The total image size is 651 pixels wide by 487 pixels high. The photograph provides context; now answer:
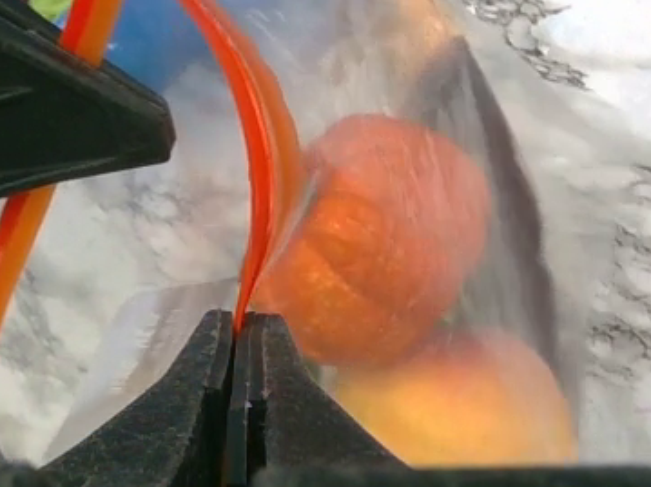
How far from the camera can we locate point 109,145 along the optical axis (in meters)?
0.192

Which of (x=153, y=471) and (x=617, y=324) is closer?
(x=153, y=471)

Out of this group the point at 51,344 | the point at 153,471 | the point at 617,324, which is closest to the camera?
the point at 153,471

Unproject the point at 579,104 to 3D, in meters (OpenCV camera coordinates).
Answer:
(0.143, -0.080, 0.454)

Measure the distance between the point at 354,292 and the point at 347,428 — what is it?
0.120 metres

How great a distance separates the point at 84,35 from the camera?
0.185m

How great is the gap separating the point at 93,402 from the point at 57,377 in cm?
5.0

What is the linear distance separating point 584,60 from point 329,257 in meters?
0.314

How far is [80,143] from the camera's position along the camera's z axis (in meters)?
0.191

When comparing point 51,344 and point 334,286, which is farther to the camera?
point 51,344

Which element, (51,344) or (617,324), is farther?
(51,344)

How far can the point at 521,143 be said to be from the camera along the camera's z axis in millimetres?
457

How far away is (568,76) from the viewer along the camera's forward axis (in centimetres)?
46.1

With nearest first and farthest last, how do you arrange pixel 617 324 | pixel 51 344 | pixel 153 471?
pixel 153 471 < pixel 617 324 < pixel 51 344

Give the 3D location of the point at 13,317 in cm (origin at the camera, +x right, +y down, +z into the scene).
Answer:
(-21.8, 5.2, 53.7)

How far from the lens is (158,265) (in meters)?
0.512

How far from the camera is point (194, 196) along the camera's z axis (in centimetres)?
52.0

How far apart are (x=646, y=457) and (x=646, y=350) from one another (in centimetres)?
5.2

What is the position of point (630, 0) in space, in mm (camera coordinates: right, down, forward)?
(176, -141, 464)

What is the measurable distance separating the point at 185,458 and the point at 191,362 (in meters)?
0.034

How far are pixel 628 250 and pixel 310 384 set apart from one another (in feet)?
1.159

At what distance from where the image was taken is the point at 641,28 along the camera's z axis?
0.457 meters

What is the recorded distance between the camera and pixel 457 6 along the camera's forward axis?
1.644 feet
